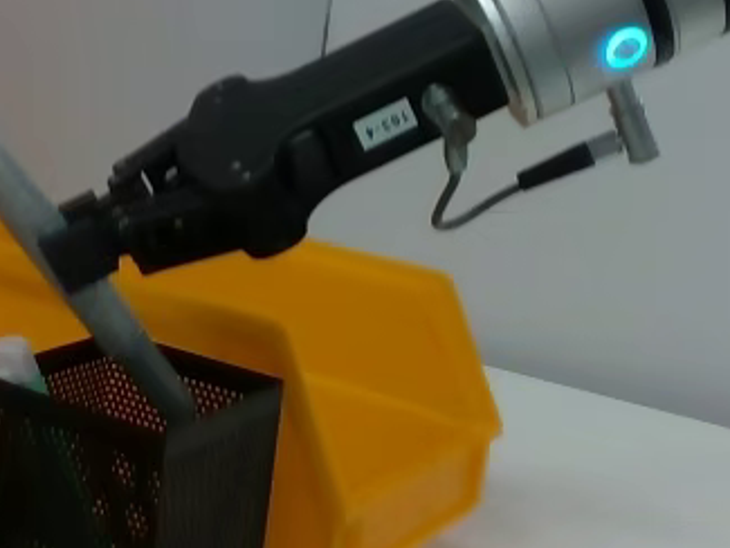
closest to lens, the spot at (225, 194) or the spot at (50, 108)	The spot at (225, 194).
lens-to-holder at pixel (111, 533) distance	40.7 cm.
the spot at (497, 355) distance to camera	93.4 cm.
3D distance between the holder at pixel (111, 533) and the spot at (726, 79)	57.6 cm.
